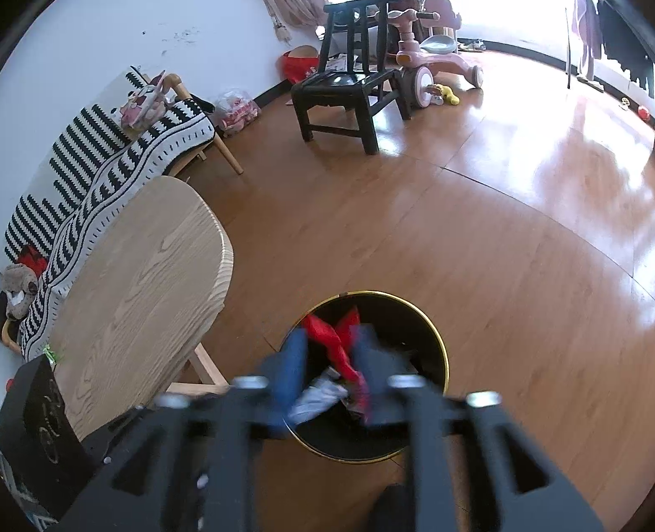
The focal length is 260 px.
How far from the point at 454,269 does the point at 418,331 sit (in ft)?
1.08

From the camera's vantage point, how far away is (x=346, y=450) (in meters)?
0.29

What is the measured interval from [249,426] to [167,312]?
216 mm

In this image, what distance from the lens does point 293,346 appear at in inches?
4.14

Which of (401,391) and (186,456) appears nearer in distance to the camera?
(186,456)

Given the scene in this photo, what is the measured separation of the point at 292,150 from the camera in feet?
3.82

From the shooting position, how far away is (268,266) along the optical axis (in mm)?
813

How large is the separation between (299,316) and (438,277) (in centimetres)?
38.2

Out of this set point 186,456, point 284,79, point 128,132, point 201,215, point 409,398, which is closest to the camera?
point 186,456

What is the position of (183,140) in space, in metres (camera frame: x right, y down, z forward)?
(-0.600, -0.528, 0.858)

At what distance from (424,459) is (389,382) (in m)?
0.04

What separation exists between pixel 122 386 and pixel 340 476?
48.3 cm

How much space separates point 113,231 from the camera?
1.402 feet

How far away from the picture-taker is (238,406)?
0.216 ft

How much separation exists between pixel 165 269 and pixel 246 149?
1318mm

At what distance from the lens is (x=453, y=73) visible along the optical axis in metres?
1.01

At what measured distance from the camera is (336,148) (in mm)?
1048

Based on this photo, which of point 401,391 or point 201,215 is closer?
point 401,391

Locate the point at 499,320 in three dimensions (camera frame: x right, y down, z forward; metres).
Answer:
(0.404, 0.126, 0.497)

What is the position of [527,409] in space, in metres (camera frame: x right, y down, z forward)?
(0.437, 0.312, 0.366)

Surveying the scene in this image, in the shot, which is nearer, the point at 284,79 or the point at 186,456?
the point at 186,456

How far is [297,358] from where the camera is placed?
0.10m

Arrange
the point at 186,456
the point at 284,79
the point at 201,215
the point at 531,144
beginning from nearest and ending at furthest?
the point at 186,456, the point at 201,215, the point at 531,144, the point at 284,79
